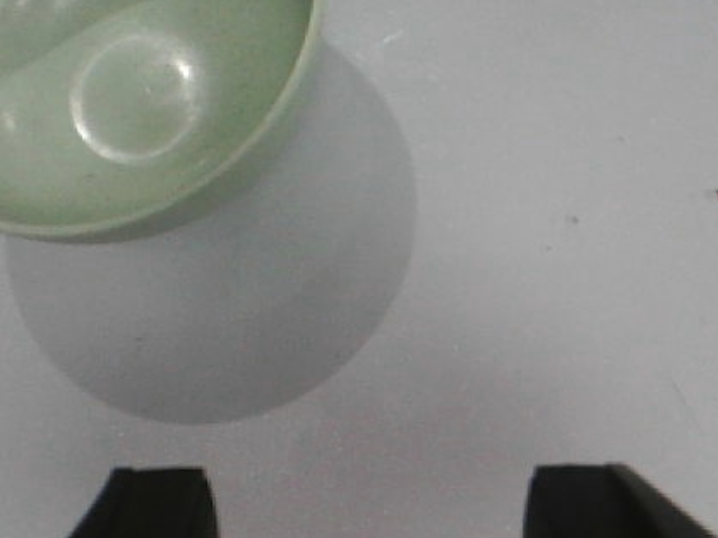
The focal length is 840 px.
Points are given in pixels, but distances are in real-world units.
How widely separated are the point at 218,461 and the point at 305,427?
29 millimetres

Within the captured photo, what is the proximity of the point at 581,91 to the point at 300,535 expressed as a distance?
0.168 meters

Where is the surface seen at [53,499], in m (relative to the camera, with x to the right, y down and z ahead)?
(-0.095, 0.072, 0.261)

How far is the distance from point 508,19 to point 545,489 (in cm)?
22.0

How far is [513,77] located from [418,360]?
10.1cm

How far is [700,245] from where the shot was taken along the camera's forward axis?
26.4 centimetres

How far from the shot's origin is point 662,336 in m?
0.258

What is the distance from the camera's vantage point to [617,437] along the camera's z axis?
251mm

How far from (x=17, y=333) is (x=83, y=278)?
0.090ft

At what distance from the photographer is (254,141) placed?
0.225 meters

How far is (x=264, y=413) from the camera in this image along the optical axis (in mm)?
263

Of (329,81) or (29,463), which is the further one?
(329,81)

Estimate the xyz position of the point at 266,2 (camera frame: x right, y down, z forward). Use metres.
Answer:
(-0.032, -0.092, 0.298)

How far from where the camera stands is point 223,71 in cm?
29.7

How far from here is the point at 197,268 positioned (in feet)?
0.912

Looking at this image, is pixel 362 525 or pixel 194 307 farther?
pixel 194 307

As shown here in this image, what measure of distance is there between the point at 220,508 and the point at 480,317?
3.92 inches

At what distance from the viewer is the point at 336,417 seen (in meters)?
0.260

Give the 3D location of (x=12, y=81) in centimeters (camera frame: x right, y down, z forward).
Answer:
(-12.3, -6.6, 30.4)

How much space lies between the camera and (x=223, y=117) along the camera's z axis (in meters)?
0.292

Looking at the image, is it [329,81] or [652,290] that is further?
[329,81]
